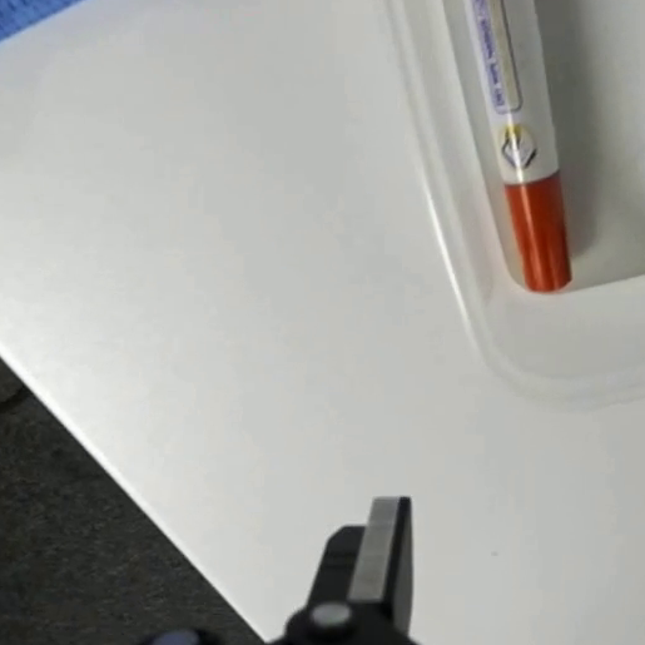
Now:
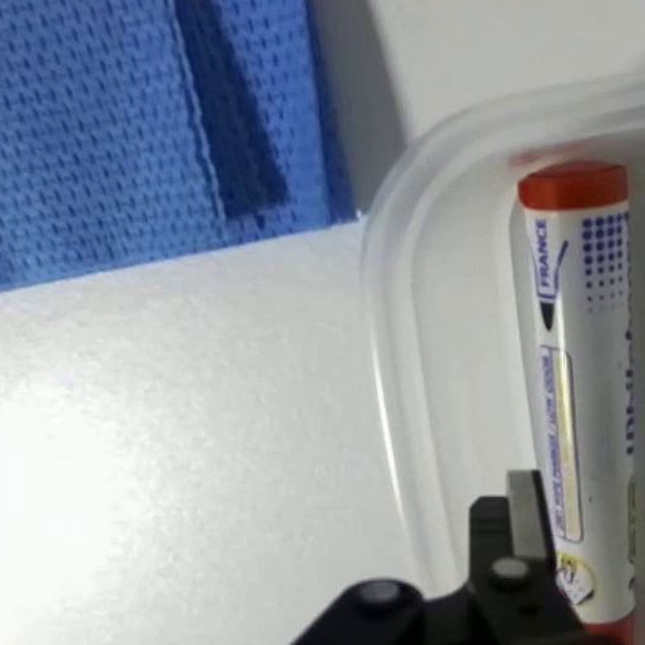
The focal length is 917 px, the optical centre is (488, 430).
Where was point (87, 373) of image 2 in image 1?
[81, 106]
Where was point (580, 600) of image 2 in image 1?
[532, 168]
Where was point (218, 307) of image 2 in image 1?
[182, 10]
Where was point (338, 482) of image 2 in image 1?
[317, 145]
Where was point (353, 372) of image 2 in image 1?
[308, 40]
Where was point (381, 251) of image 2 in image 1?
out of view
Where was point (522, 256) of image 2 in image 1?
out of view
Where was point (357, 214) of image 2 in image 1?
out of view
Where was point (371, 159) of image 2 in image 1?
out of view
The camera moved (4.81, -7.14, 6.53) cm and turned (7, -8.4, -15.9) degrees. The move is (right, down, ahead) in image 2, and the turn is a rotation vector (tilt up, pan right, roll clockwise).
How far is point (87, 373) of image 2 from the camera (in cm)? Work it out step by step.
Same point in image 1: (81, 106)
Lens distortion: small
With the camera's turn undone = (81, 106) rotated by (-7, 8.4, 15.9) degrees = (323, 165)
Shift in x = 323 - 87 = 236 px
Pixels from centre = 323 - 488 = -165 px
Depth = (focal length · move right - pixels from centre · move ahead) / shift = (917 · 4.81 - (-165) · 6.53) / 236 = (4410.77 - (-1077.45)) / 236 = 5488.22 / 236 = 23.3 cm
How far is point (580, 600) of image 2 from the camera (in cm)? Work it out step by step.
Same point in image 1: (532, 168)
Lens distortion: small
With the camera's turn undone = (532, 168) rotated by (-7, 8.4, 15.9) degrees = (719, 320)
Shift in y = 320 - 600 = -280 px
Pixels from centre = 320 - 430 = -110 px
Depth = (focal length · move down - pixels from centre · move ahead) / shift = (917 · (-7.14) - (-110) · 6.53) / (-280) = (-6547.38 - (-718.3)) / (-280) = -5829.08 / (-280) = 20.8 cm
